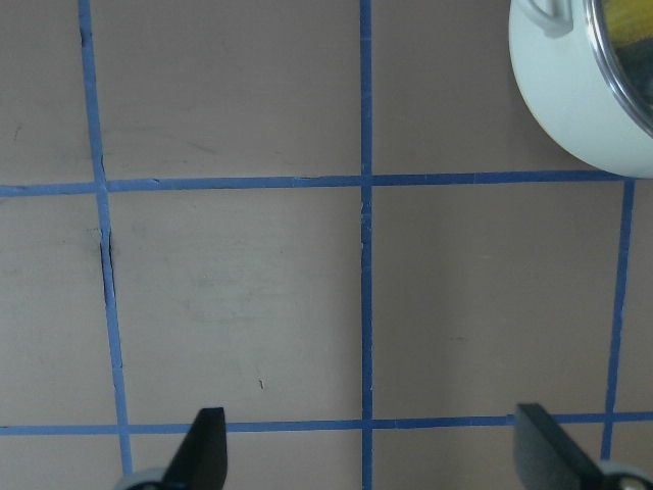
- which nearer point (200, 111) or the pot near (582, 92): The pot near (582, 92).
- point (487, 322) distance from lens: 44.7cm.
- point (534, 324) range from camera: 44.7cm.
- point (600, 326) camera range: 44.8cm.
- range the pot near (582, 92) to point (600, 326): 24.4cm.
